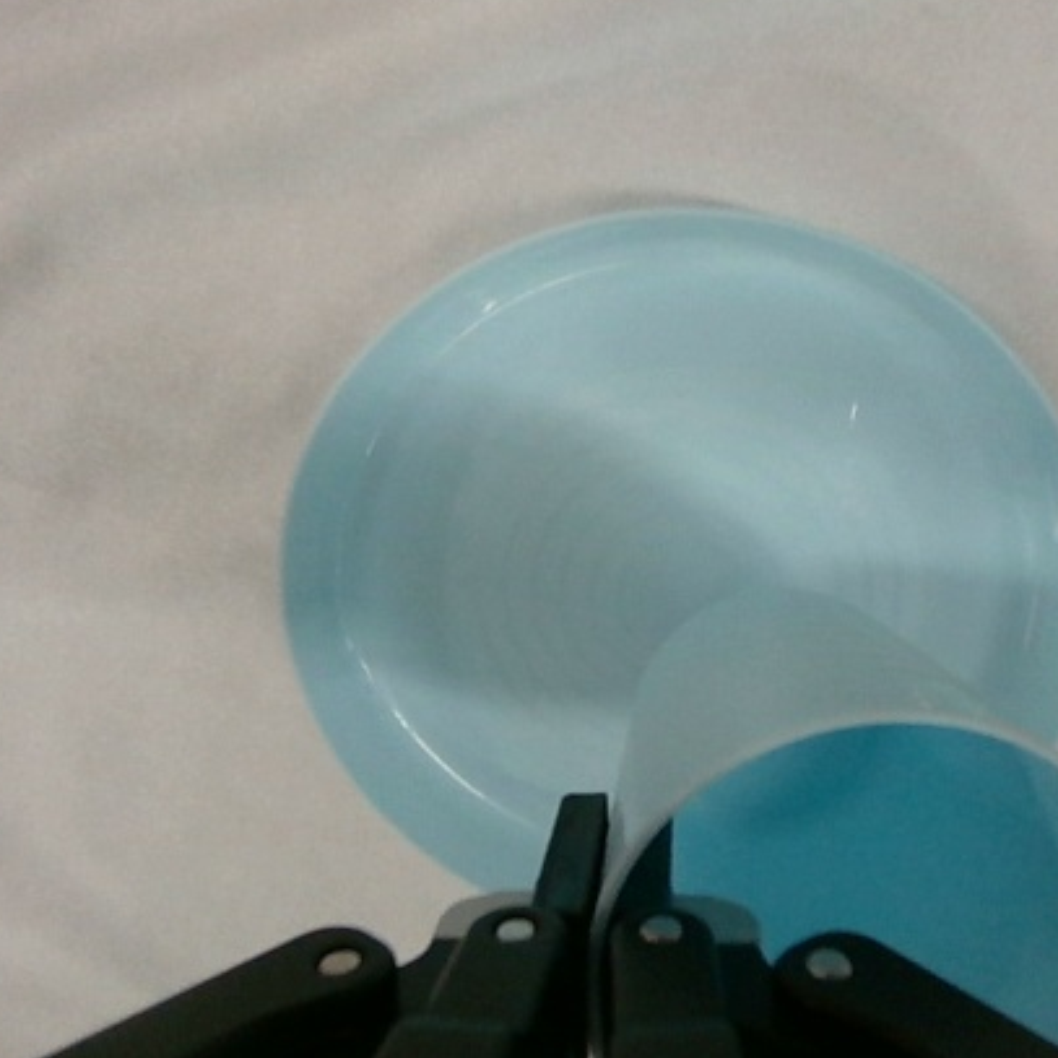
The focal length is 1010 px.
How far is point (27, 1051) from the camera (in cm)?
31.2
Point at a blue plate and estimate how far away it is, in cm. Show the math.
Position in the image: (648, 417)
Endpoints: (289, 626), (1051, 417)
Span in the image = sqrt((1051 - 289)**2 + (626 - 417)**2) = 790 px
True span ~ 18.6 cm
Distance from the camera = focal length * true span / span in the image = 1010 * 18.6 / 790 = 23.8 cm
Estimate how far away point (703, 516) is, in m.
0.234
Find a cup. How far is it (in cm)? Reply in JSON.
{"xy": [838, 786], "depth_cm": 21.3}
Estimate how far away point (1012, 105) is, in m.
0.202
